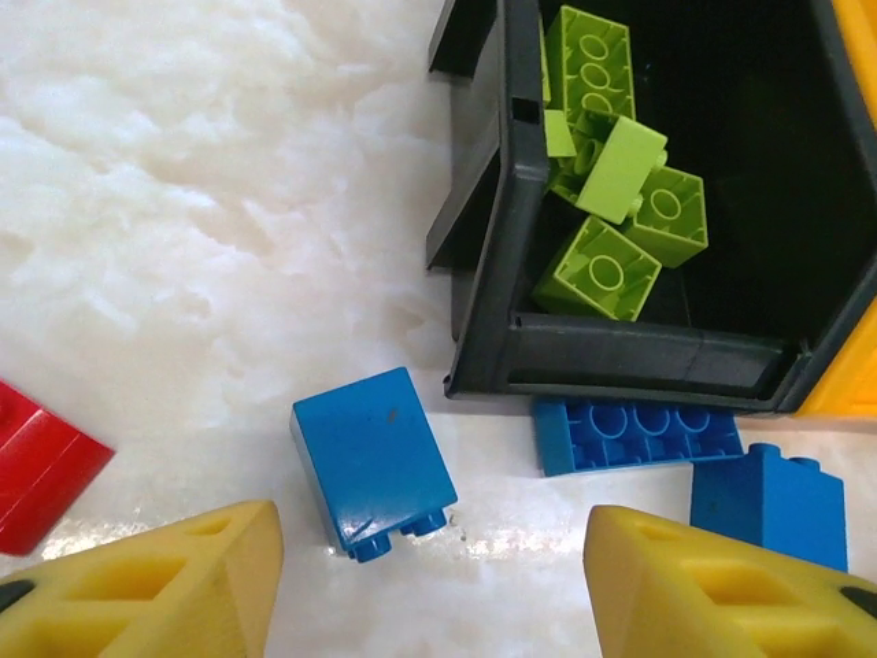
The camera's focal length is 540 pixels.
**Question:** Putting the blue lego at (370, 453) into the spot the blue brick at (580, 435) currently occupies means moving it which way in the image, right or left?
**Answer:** right

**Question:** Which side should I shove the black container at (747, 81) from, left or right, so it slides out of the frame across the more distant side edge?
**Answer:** right

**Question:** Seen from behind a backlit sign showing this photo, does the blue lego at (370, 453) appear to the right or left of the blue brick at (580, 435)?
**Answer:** right

